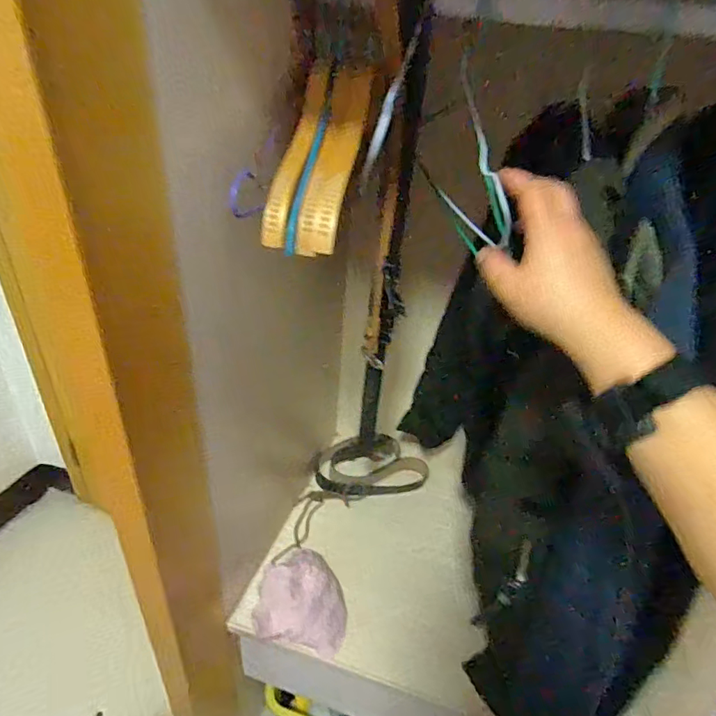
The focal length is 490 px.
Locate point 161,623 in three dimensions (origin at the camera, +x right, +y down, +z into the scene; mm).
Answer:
(-242, 327, 598)

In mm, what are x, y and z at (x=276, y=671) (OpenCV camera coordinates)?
(-176, 684, 1044)

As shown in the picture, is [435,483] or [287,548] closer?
[287,548]

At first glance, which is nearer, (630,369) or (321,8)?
(630,369)

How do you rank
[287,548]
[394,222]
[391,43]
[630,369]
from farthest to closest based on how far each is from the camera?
[287,548]
[394,222]
[391,43]
[630,369]

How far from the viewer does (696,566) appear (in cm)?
26.6

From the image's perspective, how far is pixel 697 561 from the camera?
0.264m

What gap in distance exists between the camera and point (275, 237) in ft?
1.598

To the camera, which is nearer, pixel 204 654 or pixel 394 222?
pixel 394 222

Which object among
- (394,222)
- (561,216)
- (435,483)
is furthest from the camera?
(435,483)

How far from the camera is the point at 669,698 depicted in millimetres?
674

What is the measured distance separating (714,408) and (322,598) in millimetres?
708

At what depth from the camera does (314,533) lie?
0.999 meters

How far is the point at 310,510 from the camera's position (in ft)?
3.304

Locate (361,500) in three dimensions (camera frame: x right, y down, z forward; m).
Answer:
(0.009, 0.313, 1.055)

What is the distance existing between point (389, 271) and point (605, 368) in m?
0.392

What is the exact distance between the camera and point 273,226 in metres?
0.487

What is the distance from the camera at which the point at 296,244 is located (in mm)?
485

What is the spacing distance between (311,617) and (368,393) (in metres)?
0.377

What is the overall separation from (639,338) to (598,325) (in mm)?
25

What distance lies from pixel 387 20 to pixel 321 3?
7.4 cm

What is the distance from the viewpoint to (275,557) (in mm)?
924

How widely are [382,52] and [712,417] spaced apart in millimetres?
497
